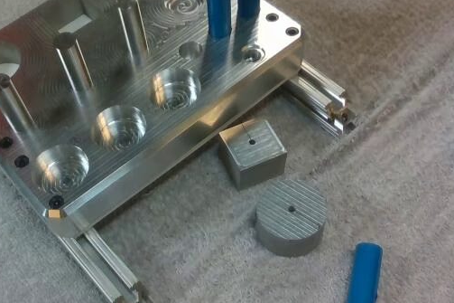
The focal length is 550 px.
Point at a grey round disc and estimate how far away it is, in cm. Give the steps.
Position in the image: (292, 208)
Endpoints: (291, 180), (291, 256)
Apparent span = 256 - 180 = 76 px
True span ≈ 5.5 cm
Depth = focal length × true span / apparent span = 550 × 5.5 / 76 = 39.8 cm
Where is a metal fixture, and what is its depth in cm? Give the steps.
Position in the image: (252, 152)
Endpoints: (241, 124), (263, 180)
Apparent span = √((263 - 241)² + (180 - 124)²) = 60 px
True span ≈ 4.6 cm
Depth = focal length × true span / apparent span = 550 × 4.6 / 60 = 42.2 cm
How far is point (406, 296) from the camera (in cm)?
37.8
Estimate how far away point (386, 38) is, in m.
0.49
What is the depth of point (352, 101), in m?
0.46
